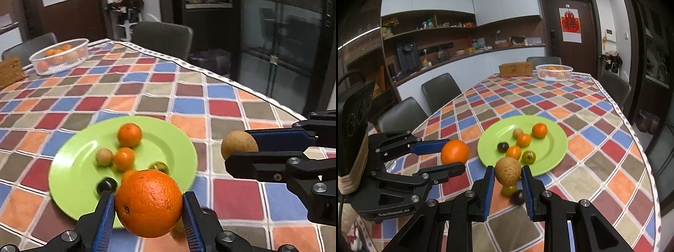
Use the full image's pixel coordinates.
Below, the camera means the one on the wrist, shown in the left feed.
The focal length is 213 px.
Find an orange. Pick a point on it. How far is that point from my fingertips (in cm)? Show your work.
Where the fingertips would meet: pixel (147, 198), depth ≈ 13.1 cm
Orange: pixel (148, 203), depth ≈ 10.5 cm
Ahead = object depth - fingertip depth = 10.5 - 13.1 = -2.6 cm
Right of the fingertips ≈ 0.1 cm
Down from the fingertips ≈ -0.4 cm
Distance = √(ahead² + right² + down²) = √((-2.6)² + 0.1² + (-0.4)²) = 2.6 cm
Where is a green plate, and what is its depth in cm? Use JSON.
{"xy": [74, 160], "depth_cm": 32.2}
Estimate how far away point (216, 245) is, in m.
0.076
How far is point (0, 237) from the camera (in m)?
0.230
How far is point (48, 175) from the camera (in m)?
0.319
